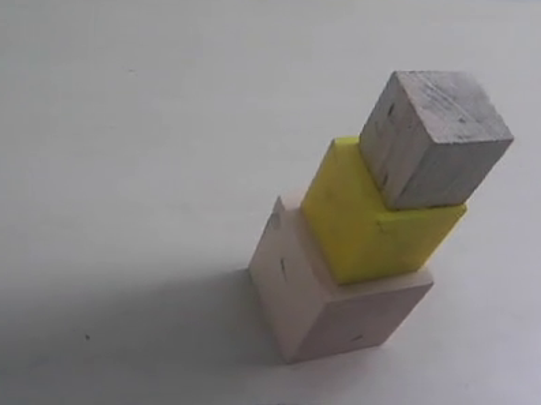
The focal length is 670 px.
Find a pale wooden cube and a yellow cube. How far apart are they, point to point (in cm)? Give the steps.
Pale wooden cube: pixel (319, 317), depth ≈ 39.6 cm
Yellow cube: pixel (369, 242), depth ≈ 36.1 cm
Offset across the image ≈ 4.9 cm
Depth offset = 39.6 - 36.1 = 3.5 cm
Straight-line distance = √(offset across the image² + depth offset²) = √(4.9² + 3.5²) = 6.0 cm
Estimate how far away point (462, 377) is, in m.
0.480
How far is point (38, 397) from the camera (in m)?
0.383
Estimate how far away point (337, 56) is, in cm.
66.2
